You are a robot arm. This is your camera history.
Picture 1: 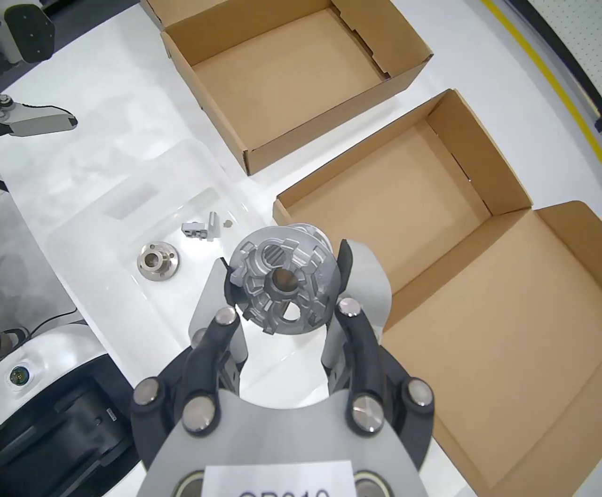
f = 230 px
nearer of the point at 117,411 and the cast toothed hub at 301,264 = The cast toothed hub at 301,264.
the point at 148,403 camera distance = 6.7 cm.
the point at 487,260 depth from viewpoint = 28.9 cm.
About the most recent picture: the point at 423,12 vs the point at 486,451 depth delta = 19.1 cm.
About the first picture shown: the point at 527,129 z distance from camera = 42.9 cm.
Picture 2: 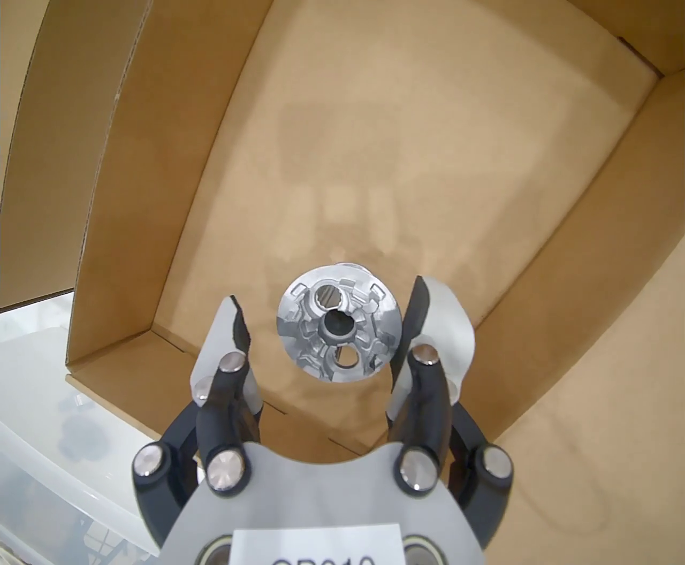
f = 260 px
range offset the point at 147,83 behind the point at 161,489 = 3.7 cm.
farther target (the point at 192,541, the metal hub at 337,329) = The metal hub at 337,329.
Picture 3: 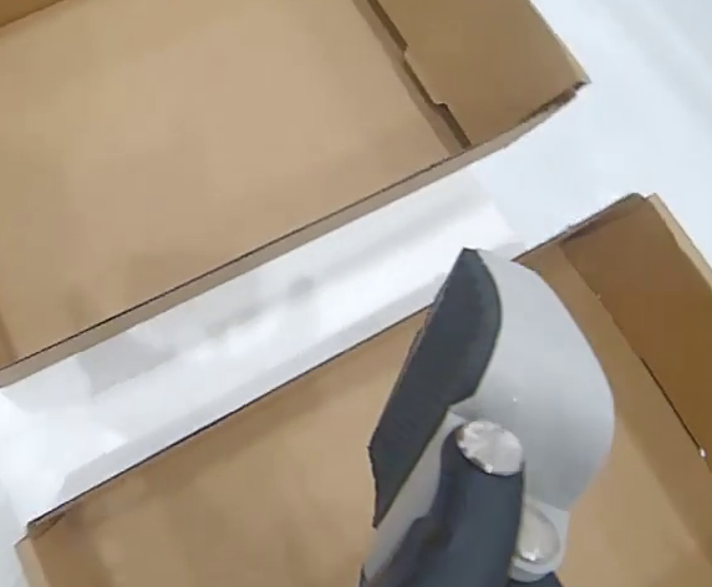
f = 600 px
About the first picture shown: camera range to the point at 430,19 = 42.5 cm.
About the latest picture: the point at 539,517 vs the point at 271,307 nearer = The point at 539,517.
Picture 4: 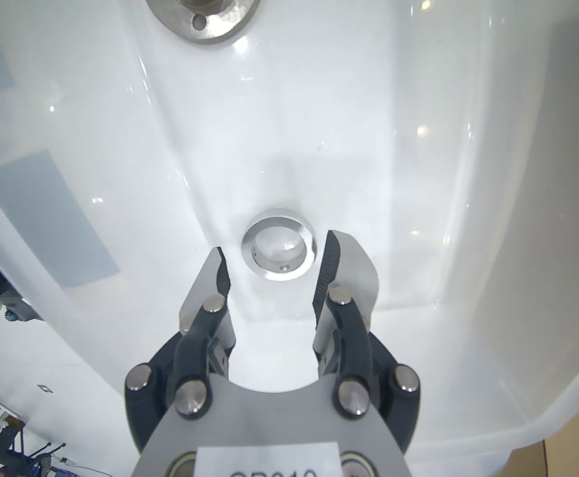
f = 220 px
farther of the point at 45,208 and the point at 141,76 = The point at 45,208.
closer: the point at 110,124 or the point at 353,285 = The point at 353,285.
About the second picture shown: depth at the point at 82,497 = 29.0 cm.
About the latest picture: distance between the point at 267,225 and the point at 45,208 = 16.5 cm.
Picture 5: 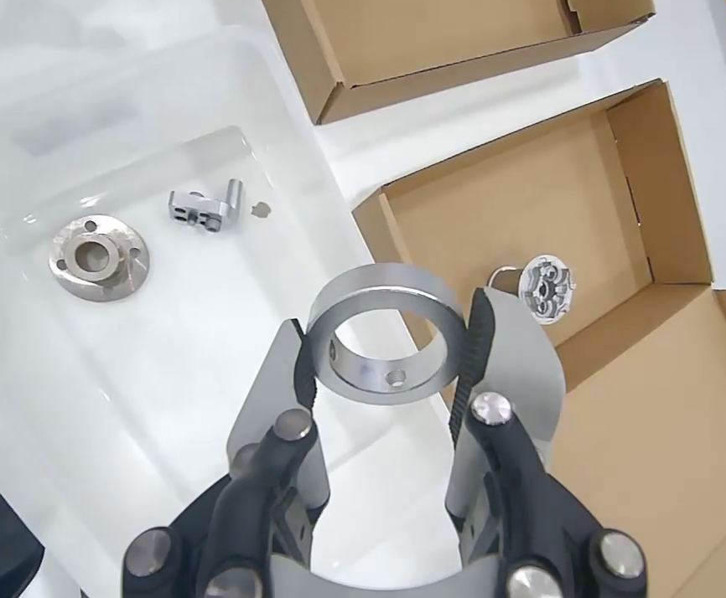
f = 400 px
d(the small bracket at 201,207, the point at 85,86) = 10.5 cm.
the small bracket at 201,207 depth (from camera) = 28.6 cm.
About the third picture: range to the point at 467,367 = 9.4 cm.
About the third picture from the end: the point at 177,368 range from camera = 30.3 cm.
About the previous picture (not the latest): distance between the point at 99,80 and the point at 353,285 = 17.0 cm.
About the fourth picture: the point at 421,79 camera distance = 10.4 cm.
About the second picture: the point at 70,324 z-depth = 13.1 cm.
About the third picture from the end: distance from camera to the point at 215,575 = 29.1 cm.
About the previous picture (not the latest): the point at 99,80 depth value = 11.0 cm.
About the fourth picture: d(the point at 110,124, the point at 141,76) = 3.4 cm.
